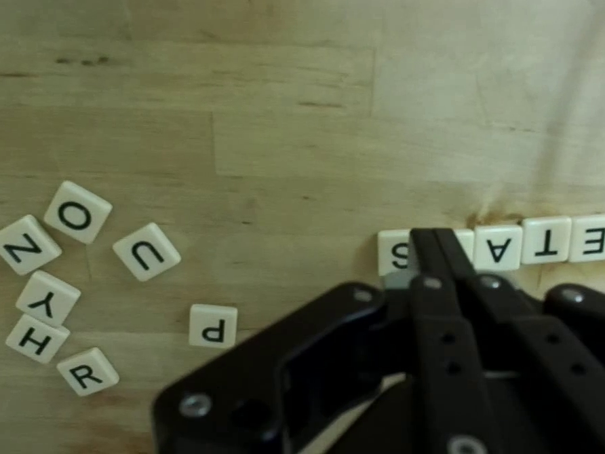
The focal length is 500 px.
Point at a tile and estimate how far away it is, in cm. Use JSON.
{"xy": [26, 248], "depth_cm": 18.6}
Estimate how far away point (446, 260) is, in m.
0.142
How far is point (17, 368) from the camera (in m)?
0.212
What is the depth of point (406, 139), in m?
0.180
